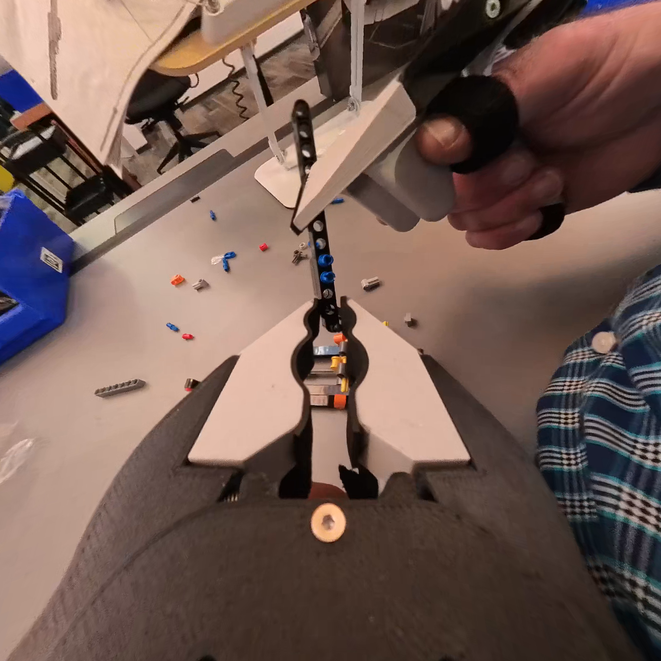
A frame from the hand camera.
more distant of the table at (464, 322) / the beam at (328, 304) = table
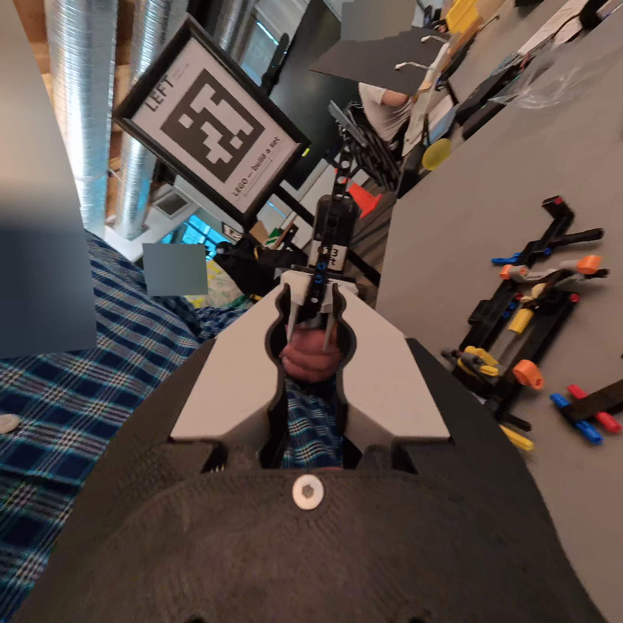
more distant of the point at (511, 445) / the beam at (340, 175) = beam at (340, 175)
